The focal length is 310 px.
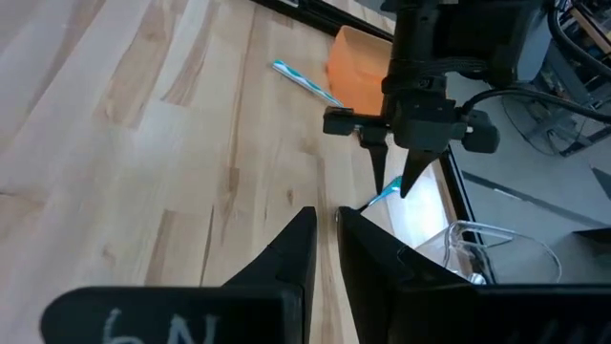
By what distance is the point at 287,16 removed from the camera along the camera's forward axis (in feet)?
1.827

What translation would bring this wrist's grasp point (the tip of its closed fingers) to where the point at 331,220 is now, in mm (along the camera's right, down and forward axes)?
(23, 41, 258)

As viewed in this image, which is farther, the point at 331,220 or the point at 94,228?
the point at 331,220

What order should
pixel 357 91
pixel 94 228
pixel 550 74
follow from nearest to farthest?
1. pixel 94 228
2. pixel 357 91
3. pixel 550 74

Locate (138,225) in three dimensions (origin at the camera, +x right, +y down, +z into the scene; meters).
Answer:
(-0.145, 0.049, 0.272)

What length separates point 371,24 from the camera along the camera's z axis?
0.646 meters

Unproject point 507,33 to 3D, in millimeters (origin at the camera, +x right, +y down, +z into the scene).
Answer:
(156, -104, 235)

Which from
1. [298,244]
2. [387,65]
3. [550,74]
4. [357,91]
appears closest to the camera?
[298,244]

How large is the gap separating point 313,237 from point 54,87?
34.4 centimetres

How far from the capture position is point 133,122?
0.319 m

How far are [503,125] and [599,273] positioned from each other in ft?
4.414

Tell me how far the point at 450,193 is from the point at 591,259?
2686 millimetres

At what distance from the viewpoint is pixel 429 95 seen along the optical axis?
29.5cm

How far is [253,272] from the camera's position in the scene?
0.201ft

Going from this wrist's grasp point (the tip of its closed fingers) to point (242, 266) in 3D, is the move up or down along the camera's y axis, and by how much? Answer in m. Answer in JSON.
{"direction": "down", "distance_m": 0.073}

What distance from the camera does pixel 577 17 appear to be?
9.127ft

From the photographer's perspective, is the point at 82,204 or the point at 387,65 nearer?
the point at 82,204

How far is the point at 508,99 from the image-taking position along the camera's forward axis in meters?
3.229

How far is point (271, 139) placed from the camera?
0.391 meters

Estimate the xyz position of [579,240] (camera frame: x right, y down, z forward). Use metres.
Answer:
(2.109, 0.543, 2.347)

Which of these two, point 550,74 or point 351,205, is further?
point 550,74

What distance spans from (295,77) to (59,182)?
32.0 centimetres

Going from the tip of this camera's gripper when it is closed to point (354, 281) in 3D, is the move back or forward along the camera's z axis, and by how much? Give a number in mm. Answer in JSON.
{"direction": "back", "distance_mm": 23}

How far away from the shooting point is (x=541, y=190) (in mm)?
2511

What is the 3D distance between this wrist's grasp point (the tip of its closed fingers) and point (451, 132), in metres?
0.207

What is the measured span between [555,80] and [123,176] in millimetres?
3920

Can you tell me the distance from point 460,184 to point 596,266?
268.6 centimetres
